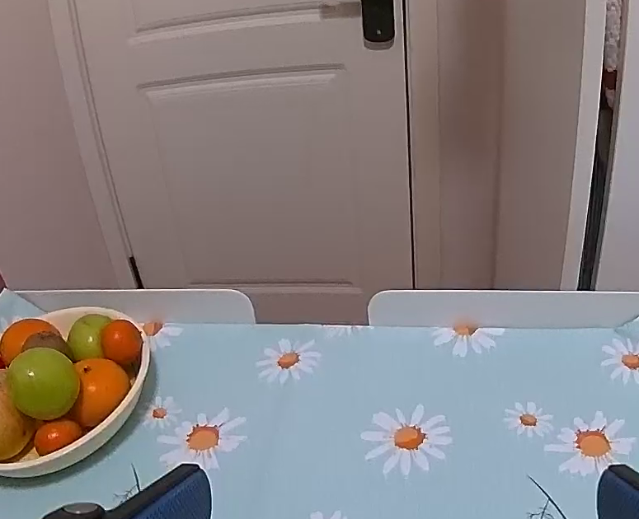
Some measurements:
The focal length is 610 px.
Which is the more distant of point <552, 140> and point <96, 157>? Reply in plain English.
Farther: point <96, 157>

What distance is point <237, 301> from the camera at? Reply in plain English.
Point <237, 301> sits about 0.55 metres away.

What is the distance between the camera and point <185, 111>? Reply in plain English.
1.40 metres from the camera.

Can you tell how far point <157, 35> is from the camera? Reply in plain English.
I'd say 1.31 metres.

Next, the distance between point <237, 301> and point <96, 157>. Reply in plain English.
That's roughly 1.11 metres.

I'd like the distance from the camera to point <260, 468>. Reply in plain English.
Roughly 0.41 metres.

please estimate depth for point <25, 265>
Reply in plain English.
Looks like 1.29 metres.

